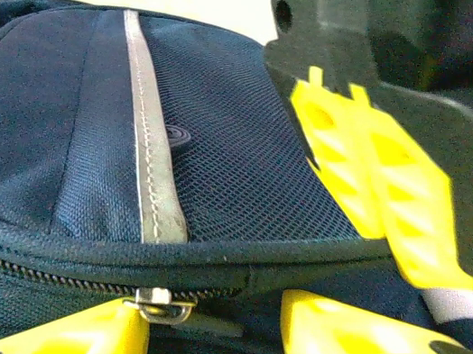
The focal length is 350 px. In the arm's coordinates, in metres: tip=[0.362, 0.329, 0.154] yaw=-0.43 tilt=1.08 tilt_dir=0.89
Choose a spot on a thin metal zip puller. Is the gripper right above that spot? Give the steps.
Thin metal zip puller: at (155, 305)
Going straight down, the gripper lands at: (214, 309)
Gap right in the image ~ -0.017 m
Gap up in the image ~ -0.001 m
Image right, in the arm's axes = (cos(yaw), sin(yaw)) = (cos(-0.43), sin(-0.43)) = (0.909, -0.417)
Image up, in the arm's axes = (-sin(yaw), cos(yaw)) = (0.417, 0.909)
Move = gap right * image right + gap up * image up = -0.017 * (0.909, -0.417) + (-0.001) * (0.417, 0.909) = (-0.016, 0.006) m
New position = tip + move = (0.362, 0.329) + (-0.016, 0.006) = (0.346, 0.335) m
Distance to move = sqrt((-0.016)**2 + 0.006**2) = 0.017 m
Lined up (within 0.02 m)? 0.017 < 0.02, so yes
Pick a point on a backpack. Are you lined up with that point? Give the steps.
Backpack: at (109, 152)
Going straight down, the gripper lands at: (214, 309)
Gap right in the image ~ -0.033 m
Gap up in the image ~ 0.048 m
Image right, in the arm's axes = (cos(yaw), sin(yaw)) = (cos(-0.43), sin(-0.43)) = (0.909, -0.417)
Image up, in the arm's axes = (-sin(yaw), cos(yaw)) = (0.417, 0.909)
Move = gap right * image right + gap up * image up = -0.033 * (0.909, -0.417) + 0.048 * (0.417, 0.909) = (-0.010, 0.057) m
New position = tip + move = (0.362, 0.329) + (-0.010, 0.057) = (0.352, 0.386) m
Distance to move = sqrt((-0.010)**2 + 0.057**2) = 0.058 m
Lined up (within 0.02 m)? 0.058 >= 0.02, so no
